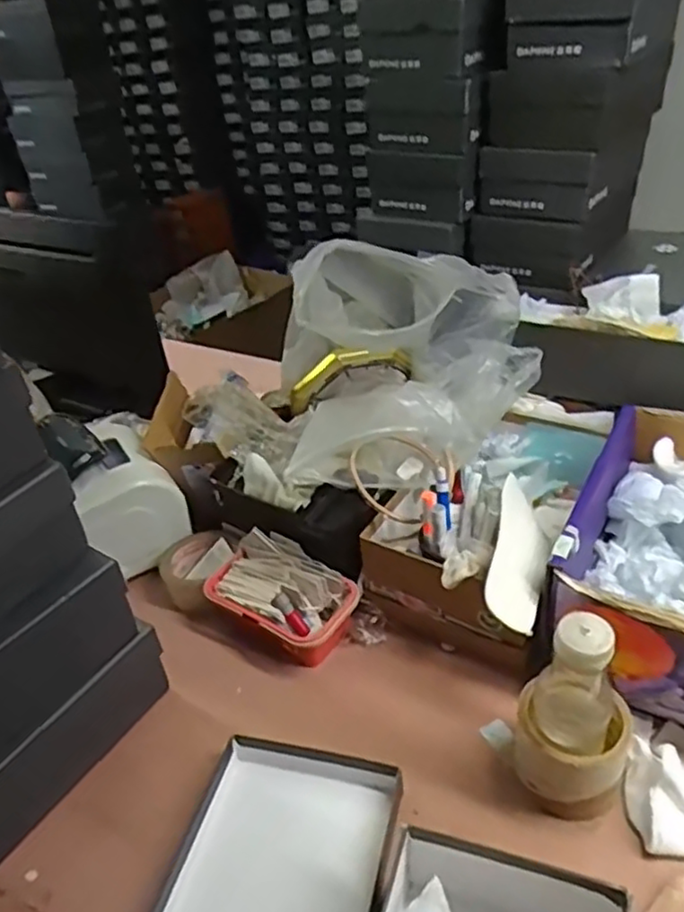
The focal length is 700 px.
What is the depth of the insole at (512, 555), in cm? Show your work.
Endpoints: (517, 479), (492, 615)
Actual size ≈ 13.1 cm
Apparent size = √((517 − 492)² + (615 − 479)²) = 138 px
Depth = focal length × actual size ÷ apparent size = 700 × 13.1 ÷ 138 = 66.4 cm
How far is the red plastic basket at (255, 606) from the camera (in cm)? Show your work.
Endpoints: (225, 562), (340, 640)
Actual size ≈ 15.2 cm
Apparent size = √((340 − 225)² + (640 − 562)²) = 139 px
Depth = focal length × actual size ÷ apparent size = 700 × 15.2 ÷ 139 = 76.5 cm
